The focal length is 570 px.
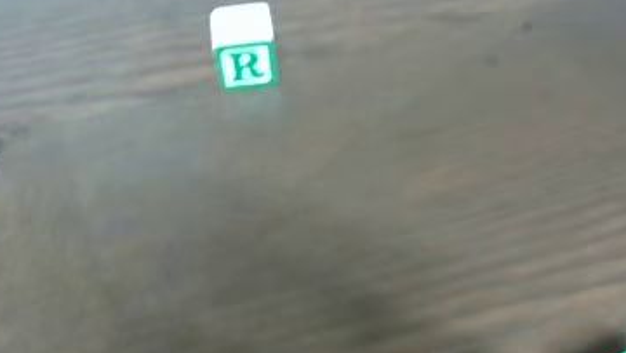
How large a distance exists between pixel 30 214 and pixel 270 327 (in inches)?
4.96

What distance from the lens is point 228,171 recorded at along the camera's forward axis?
0.880 ft

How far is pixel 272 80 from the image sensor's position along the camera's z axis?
302 mm

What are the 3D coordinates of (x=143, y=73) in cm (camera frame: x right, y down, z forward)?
(-9.3, -5.6, 31.5)

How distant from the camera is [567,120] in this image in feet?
0.919

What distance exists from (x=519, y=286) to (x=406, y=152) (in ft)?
0.270

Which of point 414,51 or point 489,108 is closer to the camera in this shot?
point 489,108

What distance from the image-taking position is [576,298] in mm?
220

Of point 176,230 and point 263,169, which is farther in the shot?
point 263,169

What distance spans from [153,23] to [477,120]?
198mm

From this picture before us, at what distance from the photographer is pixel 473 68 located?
0.307m

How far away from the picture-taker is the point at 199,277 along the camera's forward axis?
0.232 metres

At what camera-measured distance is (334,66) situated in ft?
1.027

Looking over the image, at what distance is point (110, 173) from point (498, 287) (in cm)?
18.3

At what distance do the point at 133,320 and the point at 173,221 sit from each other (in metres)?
0.048

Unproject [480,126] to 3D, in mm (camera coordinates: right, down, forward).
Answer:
(82, -25, 280)

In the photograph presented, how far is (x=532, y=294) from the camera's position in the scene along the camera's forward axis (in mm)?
221

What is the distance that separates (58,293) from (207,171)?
0.084 m

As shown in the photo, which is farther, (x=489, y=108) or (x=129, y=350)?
(x=489, y=108)

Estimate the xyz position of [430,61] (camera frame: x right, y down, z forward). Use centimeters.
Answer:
(6.4, -6.2, 31.2)

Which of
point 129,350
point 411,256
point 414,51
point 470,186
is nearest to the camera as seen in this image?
point 129,350

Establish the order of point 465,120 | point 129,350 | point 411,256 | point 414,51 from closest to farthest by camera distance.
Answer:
1. point 129,350
2. point 411,256
3. point 465,120
4. point 414,51

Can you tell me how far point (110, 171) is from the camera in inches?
10.66
